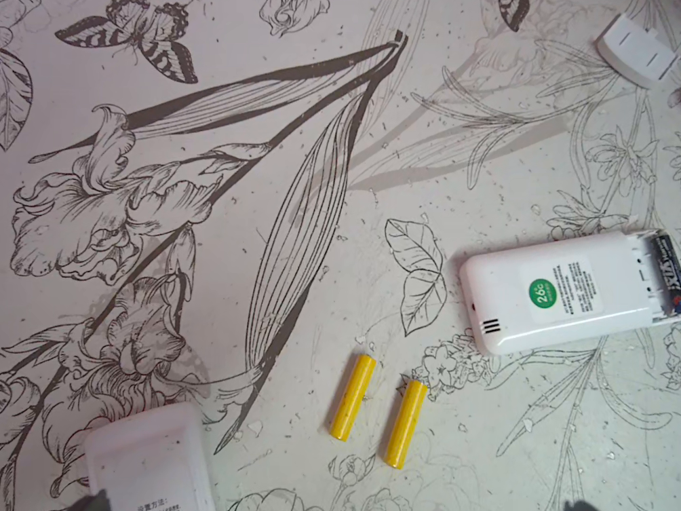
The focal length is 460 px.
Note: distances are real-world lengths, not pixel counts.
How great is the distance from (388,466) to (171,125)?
8.97 inches

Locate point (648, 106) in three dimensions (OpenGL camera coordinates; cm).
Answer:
(21.0, 9.5, -31.9)

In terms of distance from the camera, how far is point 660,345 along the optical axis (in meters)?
0.272

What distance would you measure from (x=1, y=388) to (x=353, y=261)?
19.9 centimetres

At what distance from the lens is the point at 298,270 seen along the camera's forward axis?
26.7 centimetres

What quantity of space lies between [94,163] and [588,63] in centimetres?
33.3

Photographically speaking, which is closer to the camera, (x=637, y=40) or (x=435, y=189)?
(x=435, y=189)

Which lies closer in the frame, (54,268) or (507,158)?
(54,268)

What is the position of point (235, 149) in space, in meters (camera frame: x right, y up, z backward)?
(-0.066, 0.061, -0.286)

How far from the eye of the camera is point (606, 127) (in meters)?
0.311

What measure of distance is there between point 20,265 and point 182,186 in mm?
98

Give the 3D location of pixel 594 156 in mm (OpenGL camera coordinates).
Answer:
(166, 61, -305)

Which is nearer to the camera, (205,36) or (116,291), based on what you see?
(116,291)

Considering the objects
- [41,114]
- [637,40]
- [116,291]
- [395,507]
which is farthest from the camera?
[637,40]

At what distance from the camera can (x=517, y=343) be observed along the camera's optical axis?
0.817 ft

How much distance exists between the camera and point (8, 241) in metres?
0.259

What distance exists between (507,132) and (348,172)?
0.357 feet

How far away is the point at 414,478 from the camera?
0.239m

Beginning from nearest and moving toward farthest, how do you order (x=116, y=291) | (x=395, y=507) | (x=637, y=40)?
(x=395, y=507), (x=116, y=291), (x=637, y=40)

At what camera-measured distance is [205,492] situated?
0.217 metres

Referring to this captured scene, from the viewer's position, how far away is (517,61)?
32.1 centimetres

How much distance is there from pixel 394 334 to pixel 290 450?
81 millimetres

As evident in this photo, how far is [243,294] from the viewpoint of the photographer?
0.853 feet
